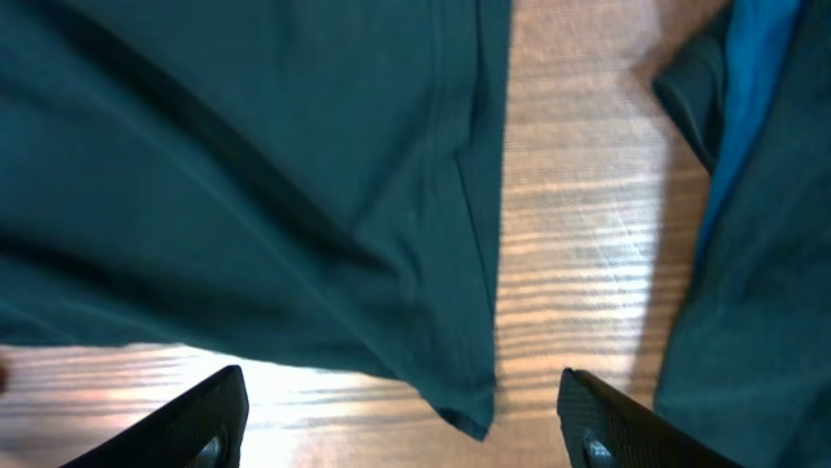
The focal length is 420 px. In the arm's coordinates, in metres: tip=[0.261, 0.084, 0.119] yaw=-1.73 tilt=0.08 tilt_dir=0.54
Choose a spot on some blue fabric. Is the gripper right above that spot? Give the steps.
Blue fabric: at (762, 20)
Spot straight below the gripper: (426, 209)
Error right in the picture ≈ 0.122 m
Error up in the picture ≈ 0.084 m
Picture right, in the arm's axes = (cos(yaw), sin(yaw)) = (cos(-1.73), sin(-1.73)) = (-0.159, -0.987)
Picture up, in the arm's axes = (-sin(yaw), cos(yaw)) = (0.987, -0.159)
Move = error right × picture right + error up × picture up = 0.122 × (-0.159, -0.987) + 0.084 × (0.987, -0.159) = (0.064, -0.134) m
Target = tip + move = (0.261, 0.084) + (0.064, -0.134) = (0.325, -0.050) m
Distance to move = √(0.064² + (-0.134)²) = 0.148 m
Lined up (within 0.02 m)? 0.148 ≥ 0.02, so no
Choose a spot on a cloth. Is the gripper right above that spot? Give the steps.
Cloth: at (252, 142)
Spot straight below the gripper: (426, 209)
Error right in the picture ≈ -0.087 m
Error up in the picture ≈ 0.033 m
Picture right, in the arm's axes = (cos(yaw), sin(yaw)) = (cos(-1.73), sin(-1.73)) = (-0.159, -0.987)
Picture up, in the arm's axes = (-sin(yaw), cos(yaw)) = (0.987, -0.159)
Move = error right × picture right + error up × picture up = -0.087 × (-0.159, -0.987) + 0.033 × (0.987, -0.159) = (0.046, 0.081) m
Target = tip + move = (0.261, 0.084) + (0.046, 0.081) = (0.307, 0.165) m
Distance to move = √(0.046² + 0.081²) = 0.093 m
Lined up (within 0.02 m)? 0.093 ≥ 0.02, so no
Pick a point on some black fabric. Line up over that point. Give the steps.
Black fabric: at (745, 375)
Spot straight below the gripper: (426, 209)
Error right in the picture ≈ 0.173 m
Error up in the picture ≈ -0.084 m
Picture right, in the arm's axes = (cos(yaw), sin(yaw)) = (cos(-1.73), sin(-1.73)) = (-0.159, -0.987)
Picture up, in the arm's axes = (-sin(yaw), cos(yaw)) = (0.987, -0.159)
Move = error right × picture right + error up × picture up = 0.173 × (-0.159, -0.987) + (-0.084) × (0.987, -0.159) = (-0.110, -0.157) m
Target = tip + move = (0.261, 0.084) + (-0.110, -0.157) = (0.151, -0.073) m
Distance to move = √((-0.110)² + (-0.157)²) = 0.192 m
Already lined up (within 0.02 m)? 0.192 ≥ 0.02, so no
